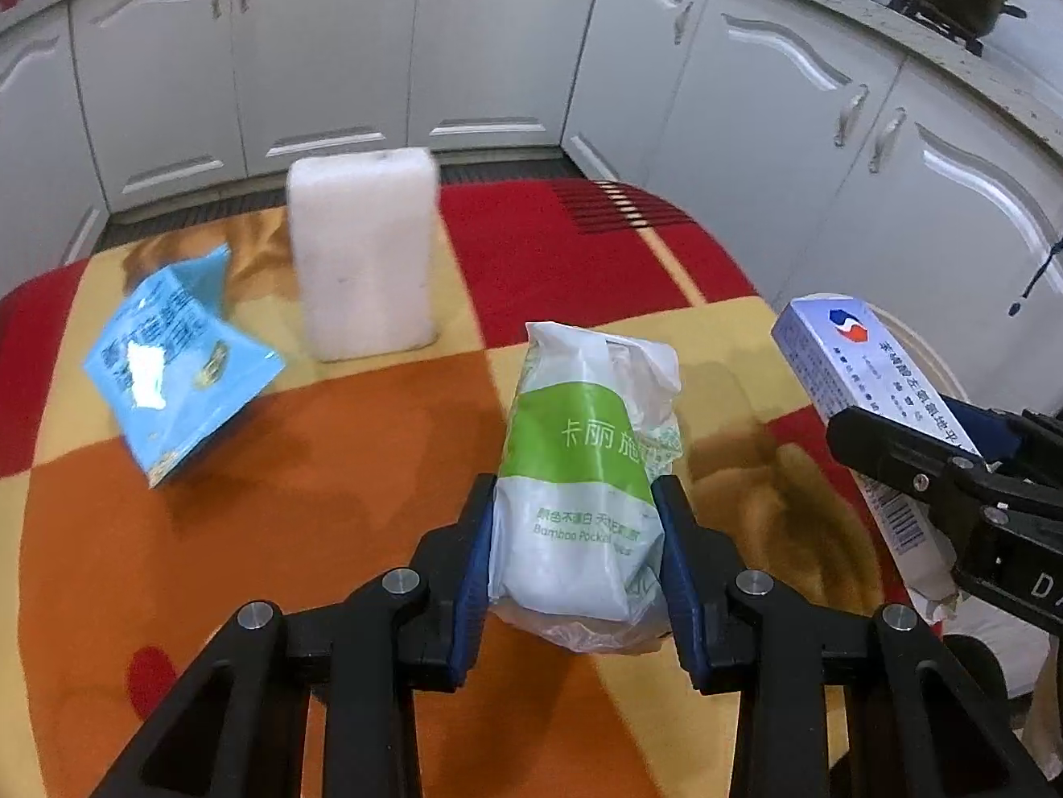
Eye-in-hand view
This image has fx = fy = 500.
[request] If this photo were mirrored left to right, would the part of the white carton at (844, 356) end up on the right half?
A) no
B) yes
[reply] A
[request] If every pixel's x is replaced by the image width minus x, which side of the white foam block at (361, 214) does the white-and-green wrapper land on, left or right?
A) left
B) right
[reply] A
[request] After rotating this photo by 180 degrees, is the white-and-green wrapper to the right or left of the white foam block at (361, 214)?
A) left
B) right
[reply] A
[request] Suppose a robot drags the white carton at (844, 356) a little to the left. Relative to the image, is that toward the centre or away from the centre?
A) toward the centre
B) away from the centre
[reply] A
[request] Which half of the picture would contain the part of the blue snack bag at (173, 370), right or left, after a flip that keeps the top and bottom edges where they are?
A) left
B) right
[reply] B
